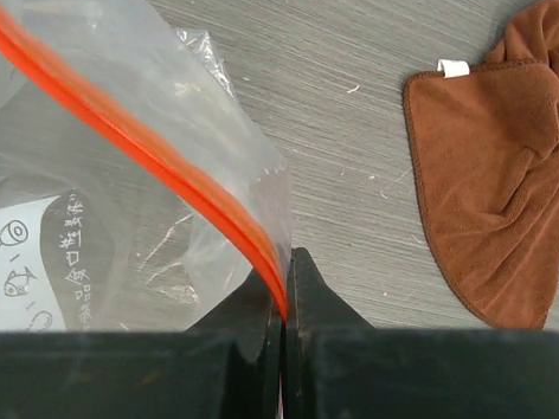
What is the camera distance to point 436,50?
1.298 feet

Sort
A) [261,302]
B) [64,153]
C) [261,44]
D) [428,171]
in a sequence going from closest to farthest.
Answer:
[261,302] → [64,153] → [261,44] → [428,171]

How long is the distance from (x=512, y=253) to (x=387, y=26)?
226mm

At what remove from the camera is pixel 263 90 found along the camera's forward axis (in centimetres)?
35.1

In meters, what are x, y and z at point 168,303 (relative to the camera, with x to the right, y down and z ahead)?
(-0.077, 0.066, 0.328)

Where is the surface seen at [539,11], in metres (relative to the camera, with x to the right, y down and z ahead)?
(0.219, -0.167, 0.379)

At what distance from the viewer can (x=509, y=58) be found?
1.285 feet

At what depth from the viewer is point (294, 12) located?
35.8 cm

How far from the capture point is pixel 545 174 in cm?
39.5

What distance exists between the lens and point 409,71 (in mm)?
388

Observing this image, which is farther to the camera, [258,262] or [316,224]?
[316,224]

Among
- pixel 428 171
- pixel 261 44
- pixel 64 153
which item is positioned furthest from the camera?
pixel 428 171

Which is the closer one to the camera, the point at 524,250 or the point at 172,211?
the point at 172,211

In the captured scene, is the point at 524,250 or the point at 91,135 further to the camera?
the point at 524,250

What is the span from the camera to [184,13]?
33.3cm

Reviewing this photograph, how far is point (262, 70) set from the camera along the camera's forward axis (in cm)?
35.0

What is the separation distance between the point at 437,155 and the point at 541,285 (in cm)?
16.0

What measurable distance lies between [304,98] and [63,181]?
0.183 m

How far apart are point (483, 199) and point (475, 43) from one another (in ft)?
0.461

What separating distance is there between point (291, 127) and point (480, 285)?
0.707ft

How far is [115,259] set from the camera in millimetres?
318

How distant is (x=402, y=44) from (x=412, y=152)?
91 mm

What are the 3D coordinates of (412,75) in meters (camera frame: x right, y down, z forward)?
(0.113, -0.114, 0.388)
